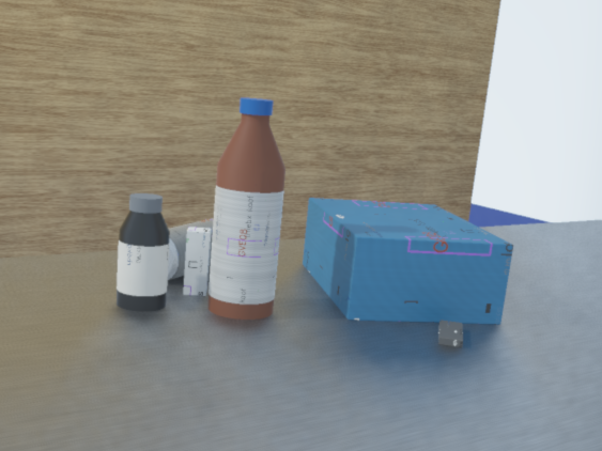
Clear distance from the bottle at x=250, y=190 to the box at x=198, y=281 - 0.02 meters
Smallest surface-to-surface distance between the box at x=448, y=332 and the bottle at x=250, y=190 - 0.16 meters
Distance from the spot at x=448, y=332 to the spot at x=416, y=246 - 0.09 meters
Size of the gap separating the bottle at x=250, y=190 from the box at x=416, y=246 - 0.07 meters
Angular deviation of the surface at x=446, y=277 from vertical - 0°
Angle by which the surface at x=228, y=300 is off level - 89°
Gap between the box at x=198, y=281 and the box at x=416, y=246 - 0.13 meters
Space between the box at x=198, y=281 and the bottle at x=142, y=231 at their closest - 0.03 meters
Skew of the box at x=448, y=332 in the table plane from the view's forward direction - 8°
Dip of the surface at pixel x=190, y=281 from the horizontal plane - 90°
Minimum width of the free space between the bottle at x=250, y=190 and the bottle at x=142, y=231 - 0.04 meters
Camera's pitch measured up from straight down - 79°
